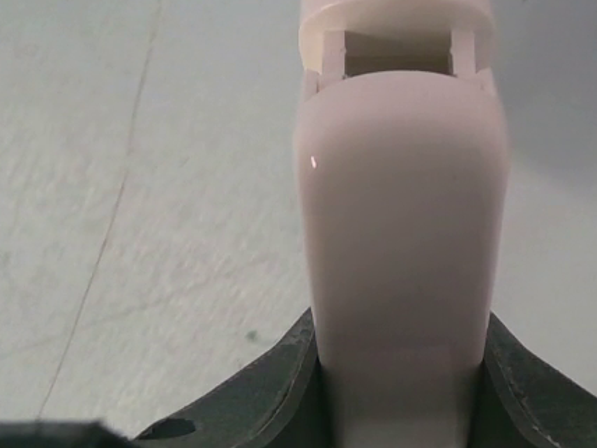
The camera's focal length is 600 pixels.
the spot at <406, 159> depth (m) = 0.070
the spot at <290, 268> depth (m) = 0.229
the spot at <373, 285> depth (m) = 0.083
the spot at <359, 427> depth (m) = 0.107
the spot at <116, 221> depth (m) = 0.239
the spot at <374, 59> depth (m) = 0.086
